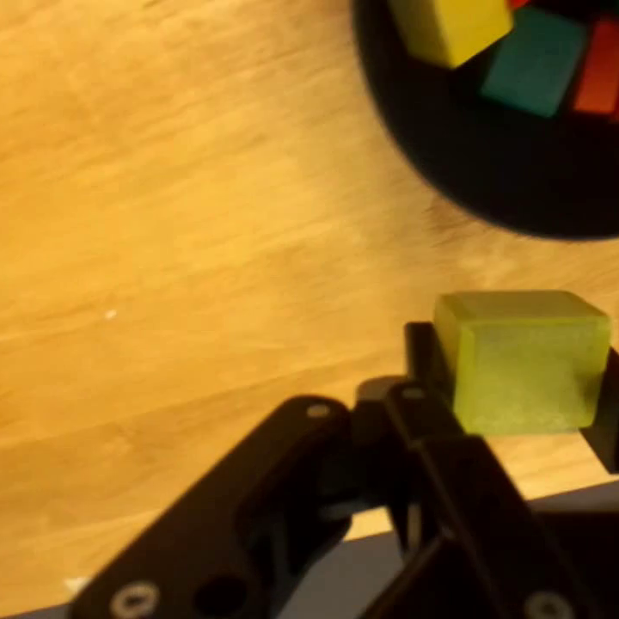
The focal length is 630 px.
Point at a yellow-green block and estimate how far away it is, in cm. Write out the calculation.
Location: (449, 28)
Edges: (400, 33), (505, 33)
Apparent size = 505 - 400 = 105 px
Actual size ≈ 3.8 cm
Depth = focal length * actual size / apparent size = 630 * 3.8 / 105 = 22.8 cm
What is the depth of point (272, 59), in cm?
26.5
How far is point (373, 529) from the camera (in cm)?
43.2
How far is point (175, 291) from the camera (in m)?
0.327
